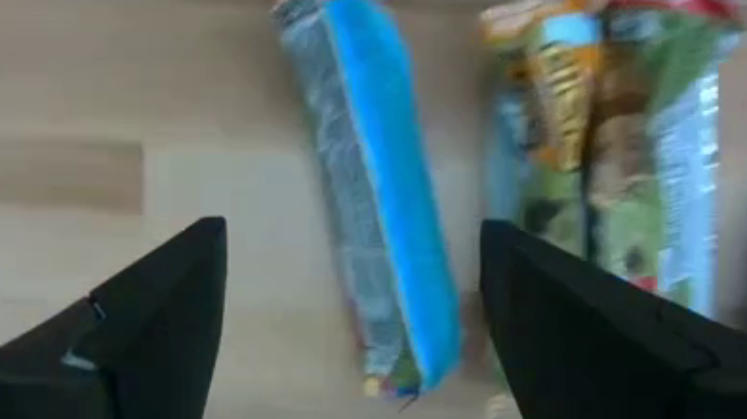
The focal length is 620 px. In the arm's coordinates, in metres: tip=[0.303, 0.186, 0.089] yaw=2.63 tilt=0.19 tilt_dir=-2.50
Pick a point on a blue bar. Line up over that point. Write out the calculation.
Blue bar: pixel (370, 200)
Where the gripper would land: (314, 161)
Gap right in the picture ≈ 0.013 m
Gap up in the picture ≈ -0.009 m
Picture right, in the arm's axes = (cos(yaw), sin(yaw)) = (cos(2.63), sin(2.63)) = (-0.872, 0.490)
Picture up, in the arm's axes = (-sin(yaw), cos(yaw)) = (-0.490, -0.872)
Move = gap right × picture right + gap up × picture up = 0.013 × (-0.872, 0.490) + (-0.009) × (-0.490, -0.872) = (-0.007, 0.014) m
Target = tip + move = (0.303, 0.186) + (-0.007, 0.014) = (0.296, 0.200) m
Distance to move = √((-0.007)² + 0.014²) = 0.016 m
Lined up before the move (within 0.02 m)? 0.016 < 0.02, so yes
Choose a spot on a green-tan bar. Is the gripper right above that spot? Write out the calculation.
Green-tan bar: pixel (618, 151)
Where the gripper would land: (314, 161)
Gap right in the picture ≈ 0.084 m
Gap up in the picture ≈ 0.003 m
Picture right, in the arm's axes = (cos(yaw), sin(yaw)) = (cos(2.63), sin(2.63)) = (-0.872, 0.490)
Picture up, in the arm's axes = (-sin(yaw), cos(yaw)) = (-0.490, -0.872)
Move = gap right × picture right + gap up × picture up = 0.084 × (-0.872, 0.490) + 0.003 × (-0.490, -0.872) = (-0.075, 0.039) m
Target = tip + move = (0.303, 0.186) + (-0.075, 0.039) = (0.228, 0.225) m
Distance to move = √((-0.075)² + 0.039²) = 0.085 m
Lined up (within 0.02 m)? 0.085 ≥ 0.02, so no
